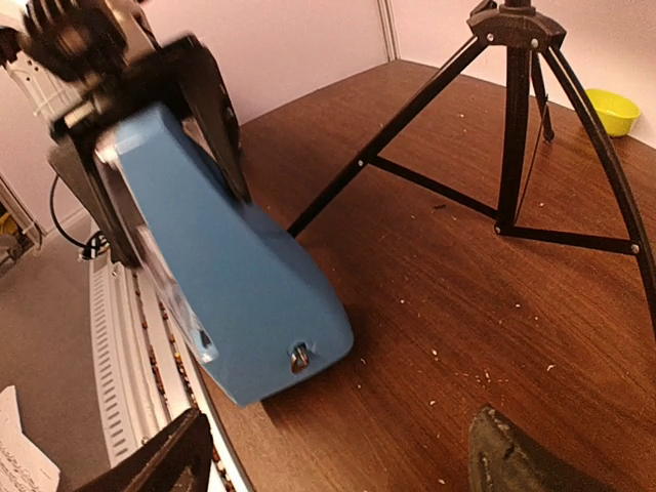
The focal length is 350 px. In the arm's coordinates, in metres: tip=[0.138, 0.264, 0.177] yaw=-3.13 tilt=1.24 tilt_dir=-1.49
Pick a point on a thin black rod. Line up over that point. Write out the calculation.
Thin black rod: at (381, 163)
Going straight down, the gripper lands at: (388, 487)
Offset right in the picture ~ 0.031 m (measured parallel to the ground, though from here the point appears left of the landing spot)
Offset up in the picture ~ 0.239 m
Picture right, in the arm's axes = (cos(yaw), sin(yaw)) = (cos(-3.13), sin(-3.13)) = (-1.000, -0.012)
Picture up, in the arm's axes = (-sin(yaw), cos(yaw)) = (0.012, -1.000)
Move = offset right * picture right + offset up * picture up = 0.031 * (-1.000, -0.012) + 0.239 * (0.012, -1.000) = (-0.028, -0.239) m
Target = tip + move = (0.138, 0.264) + (-0.028, -0.239) = (0.110, 0.025) m
Length of the move = sqrt((-0.028)**2 + (-0.239)**2) = 0.241 m
Already lined up (within 0.02 m)? 0.241 >= 0.02, so no
